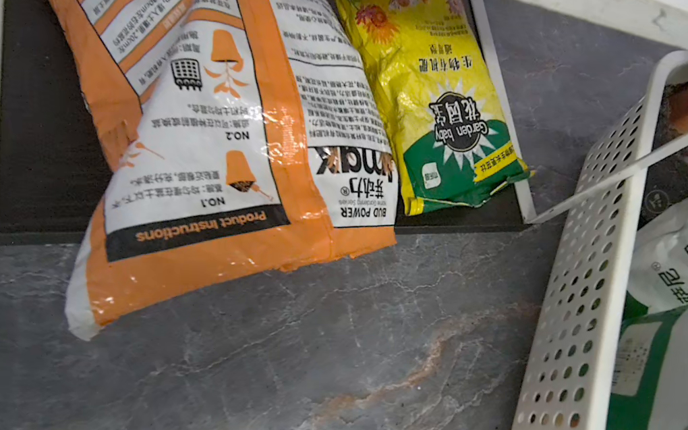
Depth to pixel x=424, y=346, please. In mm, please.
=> Pixel x=424, y=346 appears at a camera distance of 250 mm.
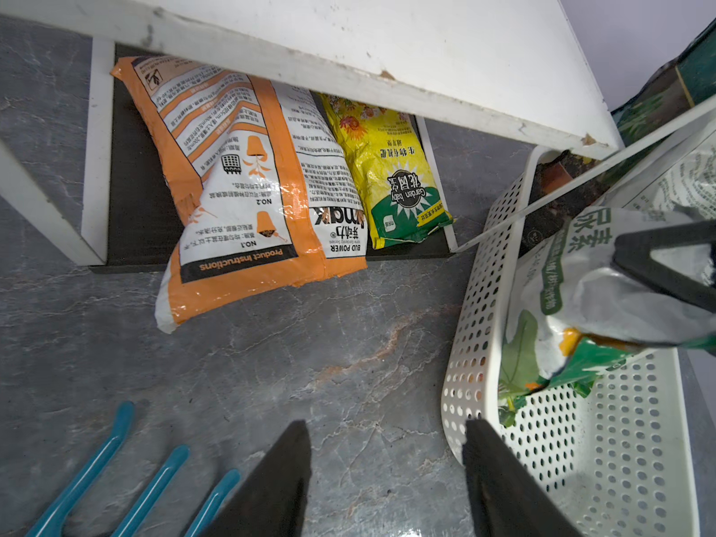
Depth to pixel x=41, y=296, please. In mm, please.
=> Pixel x=41, y=296 appears at a camera distance of 189 mm.
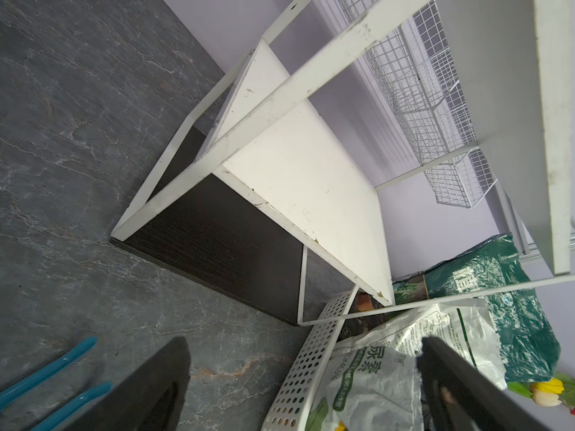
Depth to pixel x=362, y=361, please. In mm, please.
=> Pixel x=362, y=361 appears at a camera distance of 277 mm.
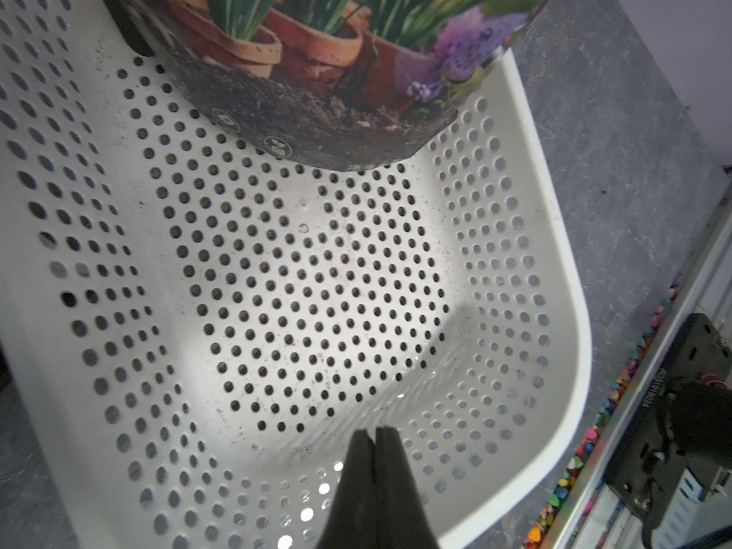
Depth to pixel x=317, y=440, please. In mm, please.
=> Pixel x=317, y=440 appears at a camera distance of 208 mm.
